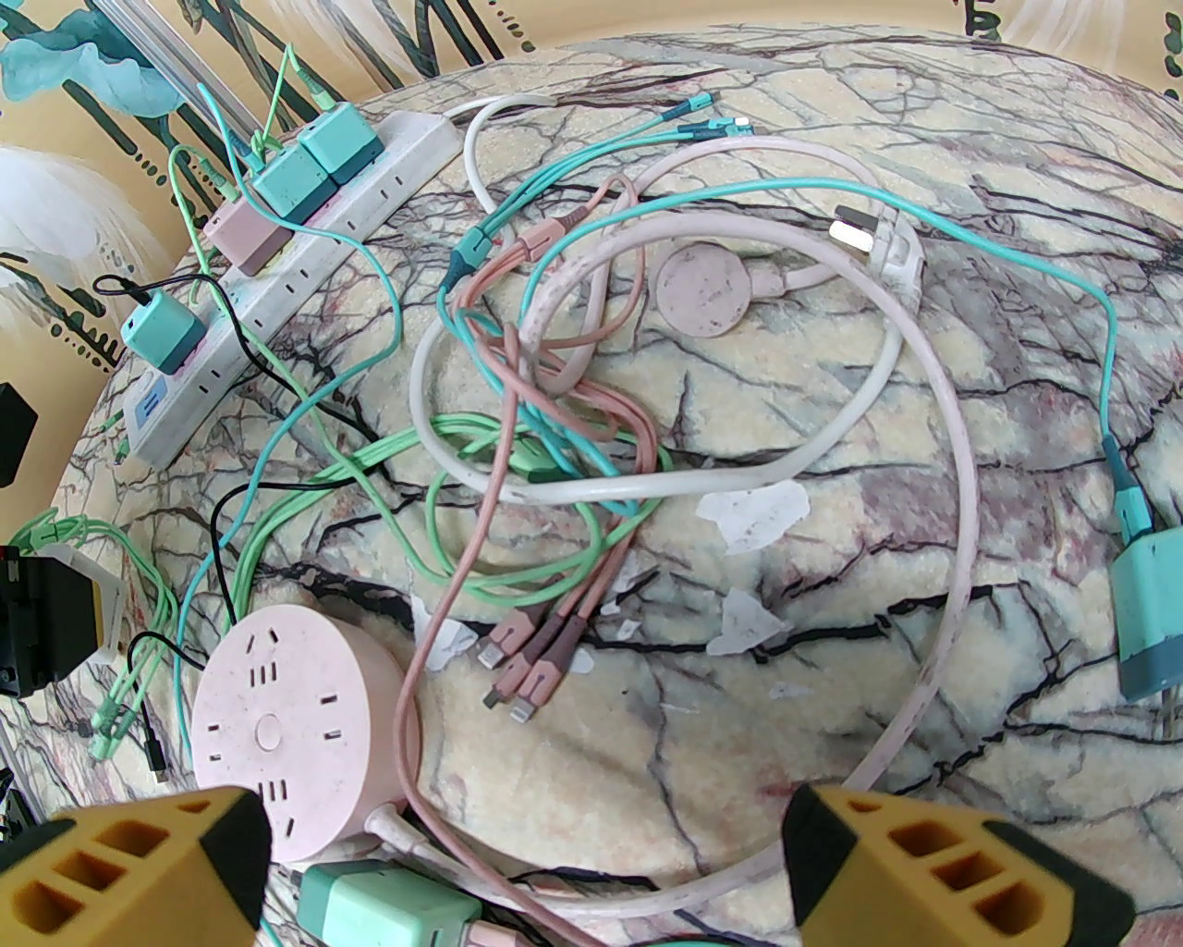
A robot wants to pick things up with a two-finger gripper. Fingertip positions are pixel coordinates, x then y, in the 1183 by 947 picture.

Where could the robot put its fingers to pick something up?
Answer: [[275, 419], [307, 464]]

